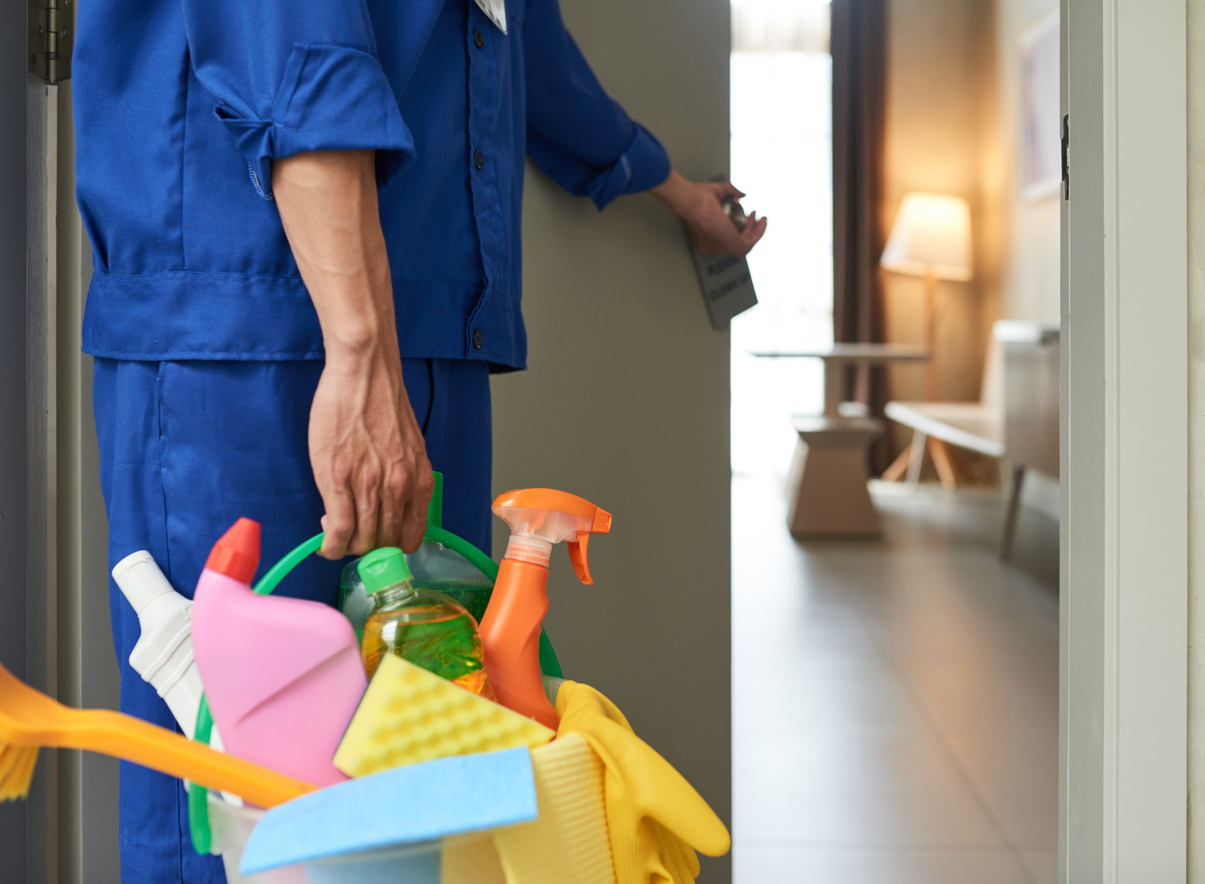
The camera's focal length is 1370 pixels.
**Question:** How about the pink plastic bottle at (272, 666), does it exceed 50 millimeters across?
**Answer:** yes

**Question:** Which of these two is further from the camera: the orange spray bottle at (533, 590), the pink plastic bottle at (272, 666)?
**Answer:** orange spray bottle

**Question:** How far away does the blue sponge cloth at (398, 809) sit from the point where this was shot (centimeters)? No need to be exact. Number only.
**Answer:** 78

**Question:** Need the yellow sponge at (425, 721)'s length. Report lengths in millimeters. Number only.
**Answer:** 124

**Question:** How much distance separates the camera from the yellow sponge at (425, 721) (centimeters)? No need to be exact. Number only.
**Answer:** 85

